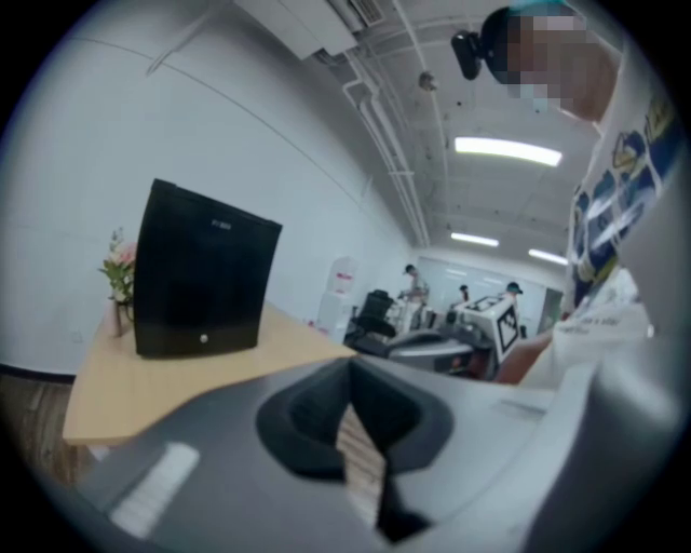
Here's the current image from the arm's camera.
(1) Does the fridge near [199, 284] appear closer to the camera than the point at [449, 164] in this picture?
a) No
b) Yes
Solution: b
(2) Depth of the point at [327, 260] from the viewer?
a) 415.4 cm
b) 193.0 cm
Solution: b
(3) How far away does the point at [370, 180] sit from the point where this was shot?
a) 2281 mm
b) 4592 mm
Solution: a
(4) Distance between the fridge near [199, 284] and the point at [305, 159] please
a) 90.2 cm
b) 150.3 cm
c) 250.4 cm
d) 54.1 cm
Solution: b
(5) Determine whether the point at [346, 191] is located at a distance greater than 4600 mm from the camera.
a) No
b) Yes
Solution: a
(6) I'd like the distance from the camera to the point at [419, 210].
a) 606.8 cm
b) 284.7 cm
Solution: b
